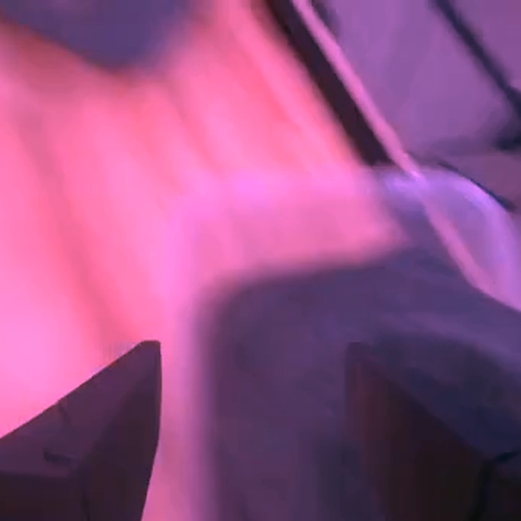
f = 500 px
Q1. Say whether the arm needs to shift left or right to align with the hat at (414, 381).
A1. right

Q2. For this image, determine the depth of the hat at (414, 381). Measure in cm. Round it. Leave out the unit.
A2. 8

